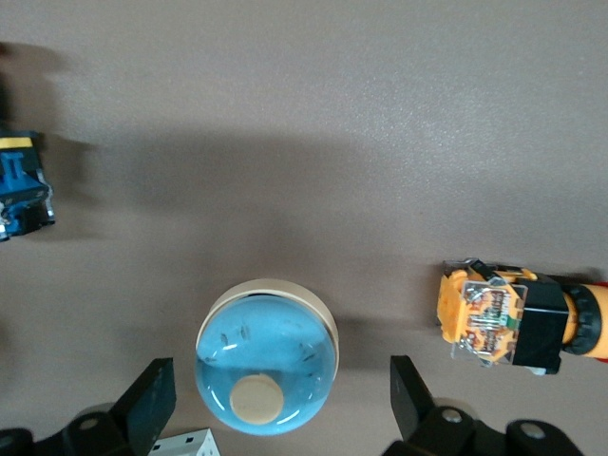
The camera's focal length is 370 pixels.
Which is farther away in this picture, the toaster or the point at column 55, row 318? The camera can't see the toaster from here.
